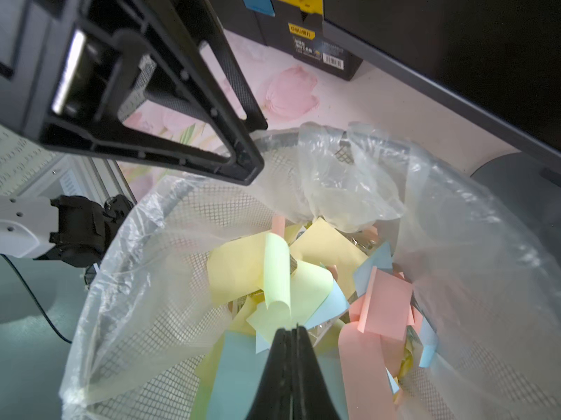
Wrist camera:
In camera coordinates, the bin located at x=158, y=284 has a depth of 159 mm.
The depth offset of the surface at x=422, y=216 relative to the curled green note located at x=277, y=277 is -71 mm.
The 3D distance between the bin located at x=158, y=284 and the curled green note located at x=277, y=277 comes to 87 mm.
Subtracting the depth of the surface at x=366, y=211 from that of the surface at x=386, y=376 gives 59 mm.
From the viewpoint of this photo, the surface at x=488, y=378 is 133 mm away.
